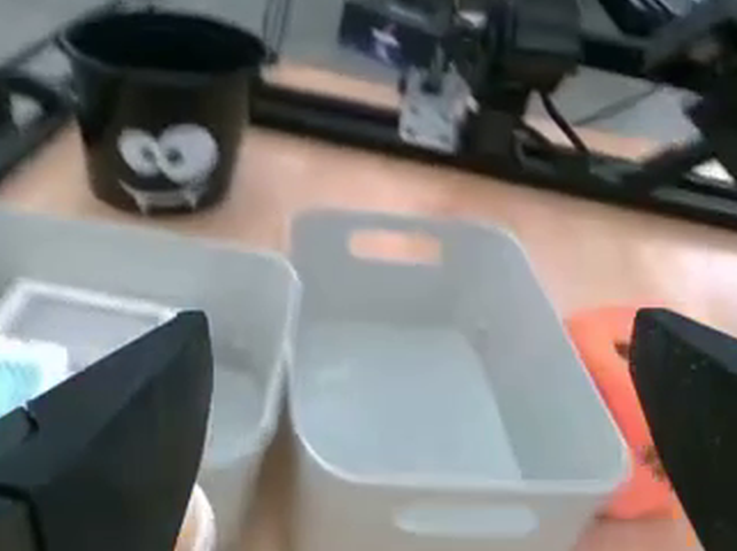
[request] What does the arm have to do, in the gripper's frame, to bring its fingertips to the grey bin @ column 425, row 393? I need it in mm.
[reply] Expressed in the hand's own frame, the displacement to the grey bin @ column 425, row 393 is 34 mm right, 194 mm down and 272 mm forward.
[request] The black cup @ column 166, row 106, relative to the gripper: left side or right side?
[reply] In the photo, the black cup @ column 166, row 106 is found to the left of the gripper.
